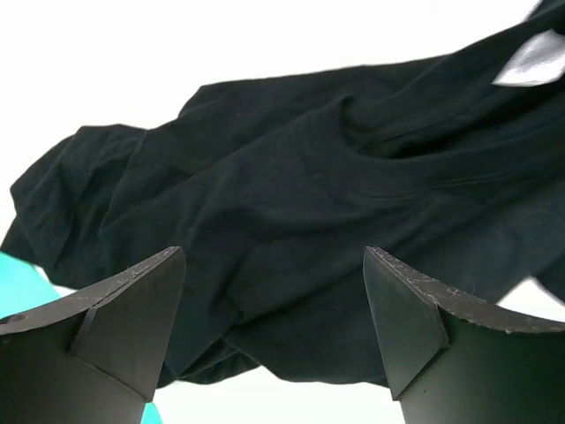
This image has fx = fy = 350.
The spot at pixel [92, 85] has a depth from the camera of 12.8 inches.
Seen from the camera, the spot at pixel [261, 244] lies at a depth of 8.0 inches.
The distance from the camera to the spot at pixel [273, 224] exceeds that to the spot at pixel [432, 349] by 4.9 inches.
